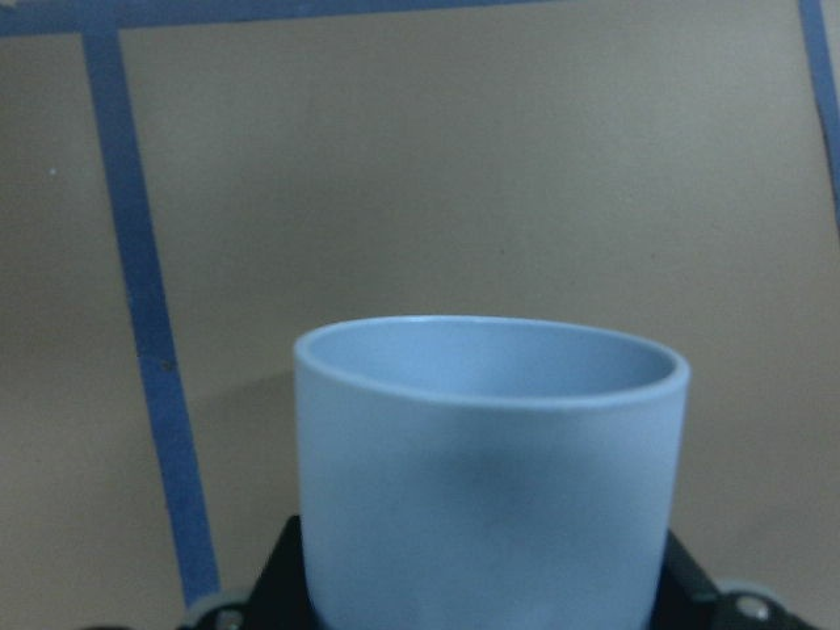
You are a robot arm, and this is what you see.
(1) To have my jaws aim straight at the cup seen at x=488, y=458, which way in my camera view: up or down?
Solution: up
